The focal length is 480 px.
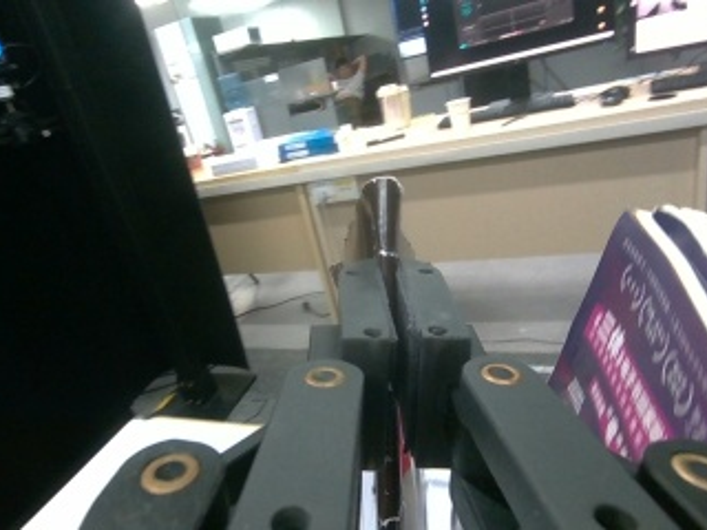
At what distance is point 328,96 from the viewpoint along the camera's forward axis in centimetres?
442.4

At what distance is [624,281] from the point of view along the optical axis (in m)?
0.27

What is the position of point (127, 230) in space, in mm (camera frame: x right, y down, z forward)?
(-690, -105, 1443)

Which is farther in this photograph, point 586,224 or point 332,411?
point 586,224

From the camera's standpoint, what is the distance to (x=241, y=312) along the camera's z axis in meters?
2.35

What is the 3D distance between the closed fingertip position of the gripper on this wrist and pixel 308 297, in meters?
2.21

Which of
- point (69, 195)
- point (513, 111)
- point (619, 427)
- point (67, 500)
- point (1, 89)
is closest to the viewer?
point (619, 427)

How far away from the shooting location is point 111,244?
5.067 ft

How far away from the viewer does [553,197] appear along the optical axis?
1403mm

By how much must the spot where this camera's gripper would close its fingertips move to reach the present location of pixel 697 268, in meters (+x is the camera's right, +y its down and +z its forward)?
(0.152, -0.005, 0.111)

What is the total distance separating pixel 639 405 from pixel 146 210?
4.853ft

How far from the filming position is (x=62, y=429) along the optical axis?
4.574ft

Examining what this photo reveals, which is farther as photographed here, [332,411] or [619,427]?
[619,427]

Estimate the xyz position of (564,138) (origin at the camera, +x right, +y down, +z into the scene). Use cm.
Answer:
(57.0, -34.4, 130.8)

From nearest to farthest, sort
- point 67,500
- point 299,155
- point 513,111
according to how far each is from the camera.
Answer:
1. point 67,500
2. point 513,111
3. point 299,155

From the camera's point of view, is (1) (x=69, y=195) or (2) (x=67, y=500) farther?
(1) (x=69, y=195)

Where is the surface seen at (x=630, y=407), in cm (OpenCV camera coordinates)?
(13.0, 6.7, 22.8)

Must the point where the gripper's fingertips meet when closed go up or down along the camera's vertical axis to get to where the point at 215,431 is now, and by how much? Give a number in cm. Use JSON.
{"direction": "down", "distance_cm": 19.4}

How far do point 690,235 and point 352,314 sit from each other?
0.24 meters

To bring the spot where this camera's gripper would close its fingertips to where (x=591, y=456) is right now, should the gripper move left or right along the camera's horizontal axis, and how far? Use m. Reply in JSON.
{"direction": "right", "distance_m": 0.022}

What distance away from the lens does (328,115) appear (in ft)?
14.78

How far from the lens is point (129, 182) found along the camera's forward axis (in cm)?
142.9

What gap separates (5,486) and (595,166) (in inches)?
71.03

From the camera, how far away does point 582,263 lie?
2057 mm

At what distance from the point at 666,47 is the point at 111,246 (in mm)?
1842

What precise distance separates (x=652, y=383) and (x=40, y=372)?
154.4 cm

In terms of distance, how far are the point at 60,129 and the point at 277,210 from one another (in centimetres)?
70.6
